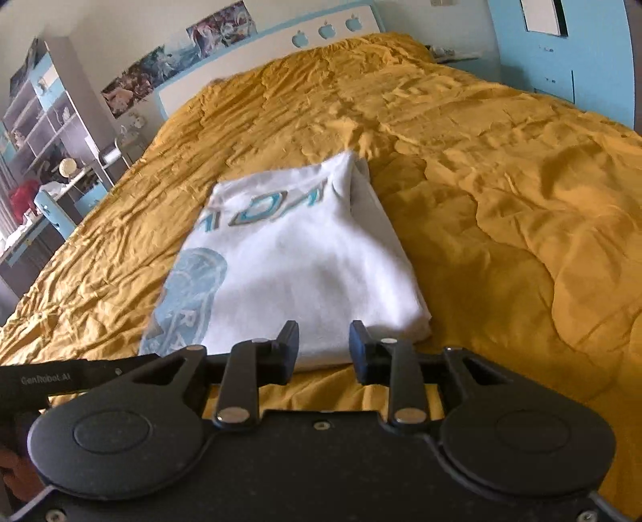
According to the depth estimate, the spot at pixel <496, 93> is 47.0 centimeters from the camera.
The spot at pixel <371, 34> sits 130.3 centimeters from the camera.
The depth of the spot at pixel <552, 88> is 108.6 centimeters.
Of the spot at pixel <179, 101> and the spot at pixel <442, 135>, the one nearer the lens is the spot at pixel <442, 135>.
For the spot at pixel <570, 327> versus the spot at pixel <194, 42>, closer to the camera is the spot at pixel <570, 327>.
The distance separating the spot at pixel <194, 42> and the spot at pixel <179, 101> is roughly 42.2 centimeters.
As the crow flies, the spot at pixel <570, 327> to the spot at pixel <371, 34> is 174.5 centimeters.
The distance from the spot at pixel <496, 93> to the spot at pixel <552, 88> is 126.8 centimeters.
